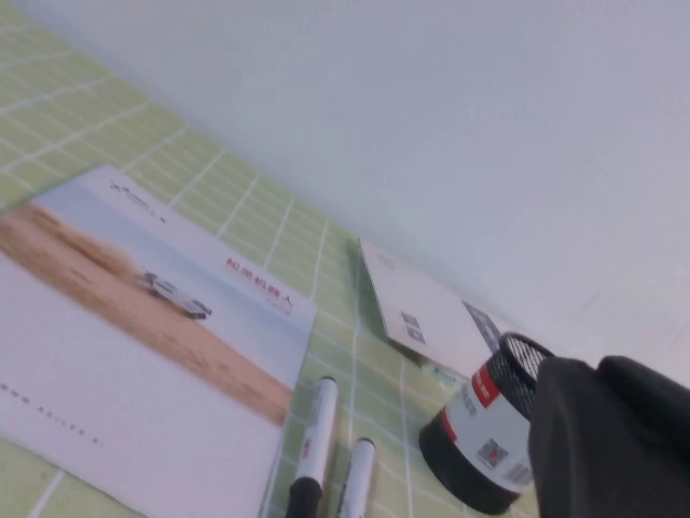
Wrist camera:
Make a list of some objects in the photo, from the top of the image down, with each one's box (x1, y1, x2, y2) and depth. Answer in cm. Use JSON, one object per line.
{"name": "white paper card", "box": [360, 241, 515, 378], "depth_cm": 64.5}
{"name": "black mesh pen holder", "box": [419, 333, 553, 515], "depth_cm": 44.1}
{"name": "white marker pen", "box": [286, 377, 339, 518], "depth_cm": 34.3}
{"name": "white marker pen", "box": [337, 438, 375, 518], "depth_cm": 36.2}

